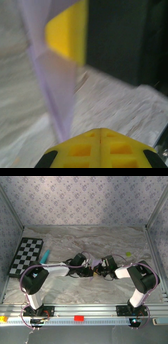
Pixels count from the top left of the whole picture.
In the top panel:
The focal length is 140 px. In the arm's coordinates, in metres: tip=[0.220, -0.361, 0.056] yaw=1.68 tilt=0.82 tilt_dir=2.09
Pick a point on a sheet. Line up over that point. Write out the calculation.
Sheet: pixel (55, 87)
Where the gripper would land: (66, 118)
Gap right in the image ≈ -0.010 m
Gap up in the image ≈ 0.029 m
Image right, in the arm's axes = (cos(yaw), sin(yaw)) = (cos(1.68), sin(1.68)) = (-0.109, 0.994)
Image up, in the arm's axes = (-sin(yaw), cos(yaw)) = (-0.994, -0.109)
Move = gap right * image right + gap up * image up = -0.010 * (-0.109, 0.994) + 0.029 * (-0.994, -0.109) = (-0.028, -0.013) m
Target = tip + move = (0.220, -0.361) + (-0.028, -0.013) = (0.192, -0.374) m
Length of the move = sqrt((-0.028)^2 + (-0.013)^2) = 0.031 m
Lined up to begin with (within 0.02 m)? 0.031 >= 0.02, so no
